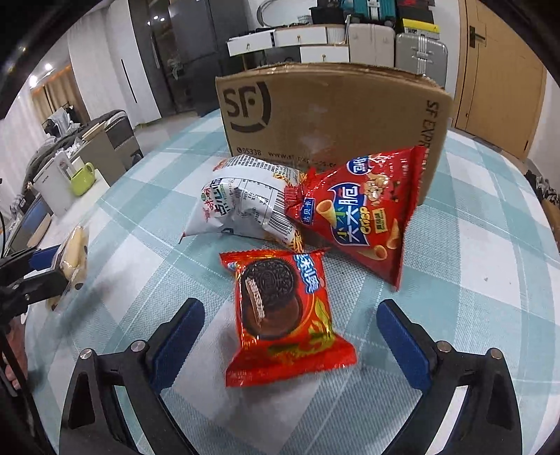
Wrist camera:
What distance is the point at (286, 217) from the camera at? 15.0 centimeters
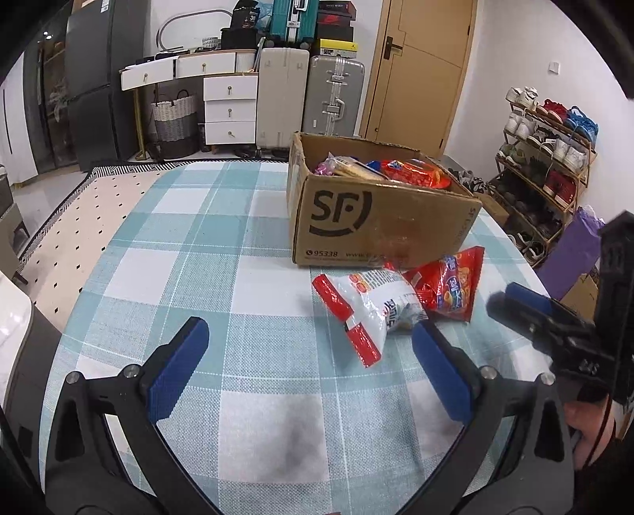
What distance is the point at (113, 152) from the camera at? 151.1 centimeters
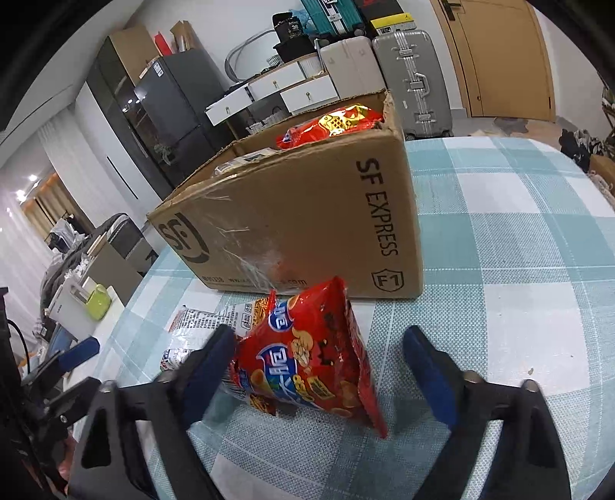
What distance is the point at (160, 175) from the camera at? 237.2 centimeters
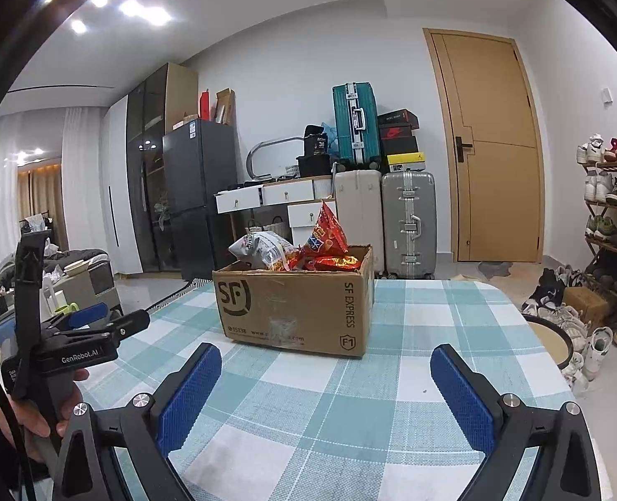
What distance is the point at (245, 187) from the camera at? 222.7 centimeters
